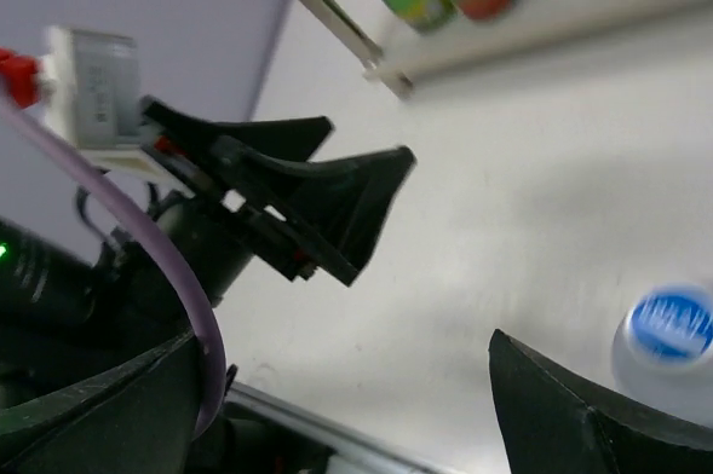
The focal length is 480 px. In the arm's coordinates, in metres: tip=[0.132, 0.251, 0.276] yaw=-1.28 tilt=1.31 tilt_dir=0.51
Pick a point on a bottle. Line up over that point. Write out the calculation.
Bottle: at (678, 381)
Spot straight below the gripper: (603, 413)
Offset right in the picture ≈ 0.071 m
Offset up in the picture ≈ -0.006 m, ignoring height (the point only appears above the landing spot because of the viewpoint)
Picture right, in the arm's axes = (cos(yaw), sin(yaw)) = (cos(-1.28), sin(-1.28)) = (0.287, -0.958)
Picture up, in the arm's axes = (-sin(yaw), cos(yaw)) = (0.958, 0.287)
Move = offset right × picture right + offset up × picture up = 0.071 × (0.287, -0.958) + (-0.006) × (0.958, 0.287) = (0.015, -0.070) m
Goal = tip + move = (0.132, 0.251) + (0.015, -0.070) = (0.147, 0.181) m
Length of the move = √(0.015² + (-0.070)²) = 0.072 m
Lined up to begin with (within 0.02 m)? 0.072 ≥ 0.02, so no
